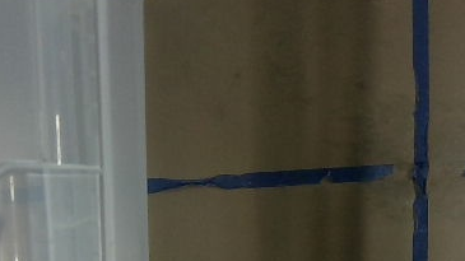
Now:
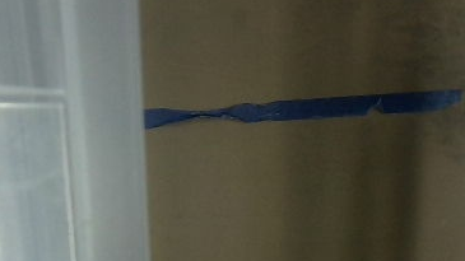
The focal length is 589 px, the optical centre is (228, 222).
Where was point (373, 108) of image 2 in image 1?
[325, 179]
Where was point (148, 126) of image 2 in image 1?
[150, 191]
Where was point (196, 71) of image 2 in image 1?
[187, 151]
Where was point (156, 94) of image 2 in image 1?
[155, 167]
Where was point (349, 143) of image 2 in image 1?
[307, 205]
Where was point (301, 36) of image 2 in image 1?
[267, 124]
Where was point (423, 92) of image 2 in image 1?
[363, 166]
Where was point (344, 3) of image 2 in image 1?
[299, 100]
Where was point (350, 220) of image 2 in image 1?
out of view
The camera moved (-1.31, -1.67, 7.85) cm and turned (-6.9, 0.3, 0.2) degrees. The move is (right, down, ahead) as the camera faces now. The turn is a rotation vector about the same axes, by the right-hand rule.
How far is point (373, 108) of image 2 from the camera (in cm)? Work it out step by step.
In image 1: (325, 179)
Lens distortion: small
Without the rotation = (325, 179) rotated by (6.9, -0.3, -0.2) degrees = (323, 106)
Shift in x = 323 − 373 = -50 px
Pixels from centre = 323 − 228 = 95 px
Depth = (focal length × move right − pixels from centre × move ahead) / shift = (589 × (-1.31) − 95 × 7.85) / (-50) = (-771.59 − 745.75) / (-50) = -1517.34 / (-50) = 30.3 cm
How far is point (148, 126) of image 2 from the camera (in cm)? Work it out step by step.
In image 1: (150, 191)
Lens distortion: small
Without the rotation = (150, 191) rotated by (6.9, -0.3, -0.2) degrees = (146, 119)
Shift in y = 119 − 126 = -7 px, too small to triangulate
Depth ≈ 29.9 cm
